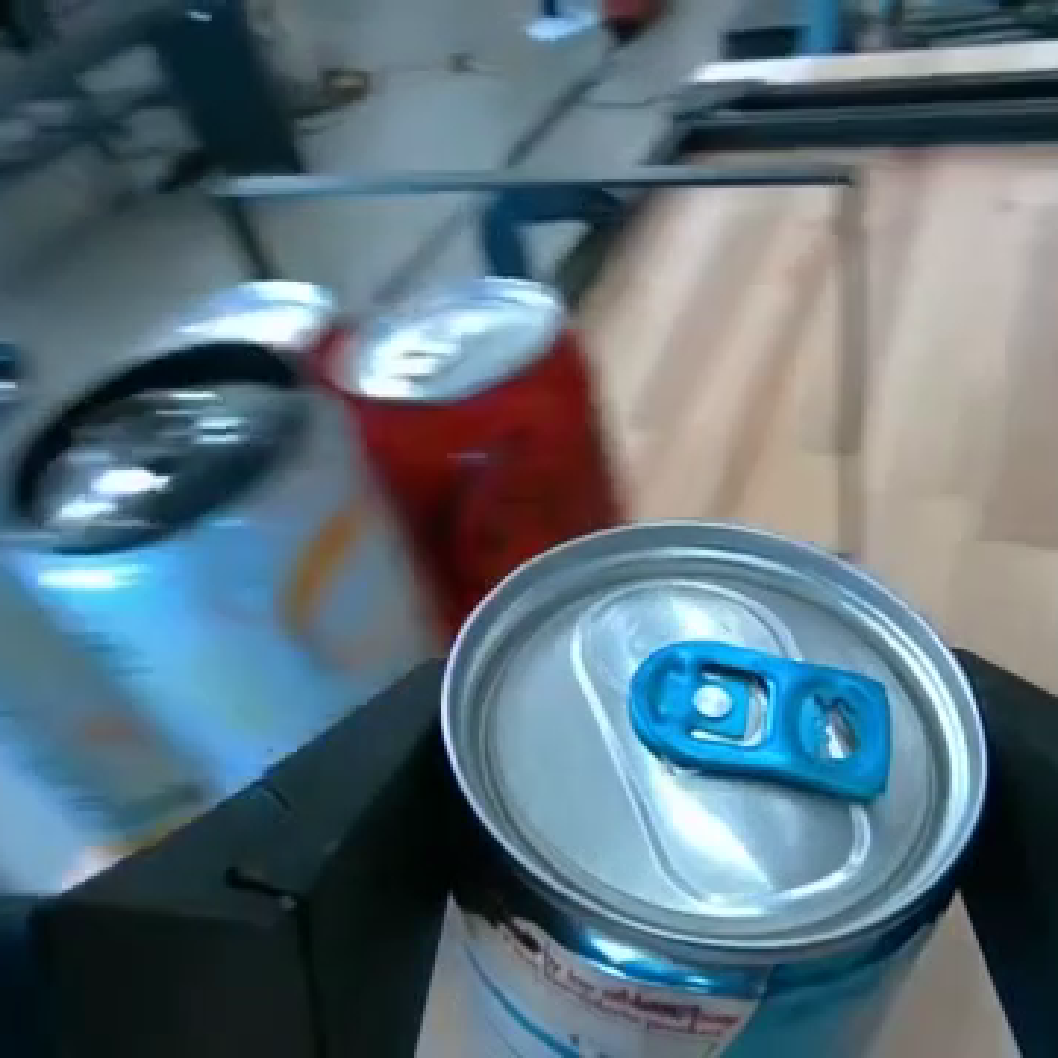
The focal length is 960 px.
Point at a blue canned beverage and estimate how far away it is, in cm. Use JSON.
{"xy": [712, 747], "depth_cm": 8.2}
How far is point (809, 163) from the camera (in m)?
0.645
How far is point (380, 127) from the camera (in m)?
3.577
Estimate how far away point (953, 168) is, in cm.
61.0
